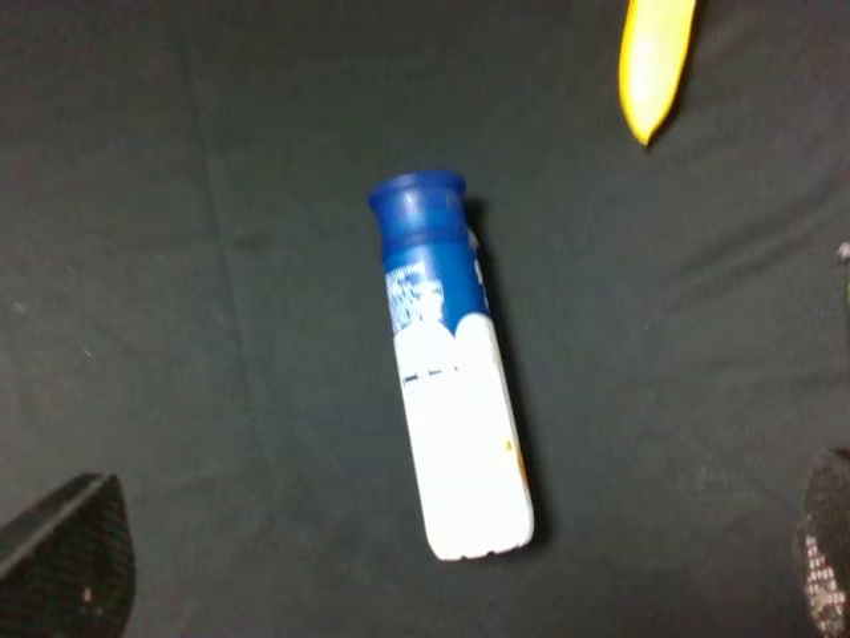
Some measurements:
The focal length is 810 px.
the bottle measured width (cm) ... 4.9
real length of the bottle (cm) ... 17.7
the bottle camera distance (cm) ... 36.4
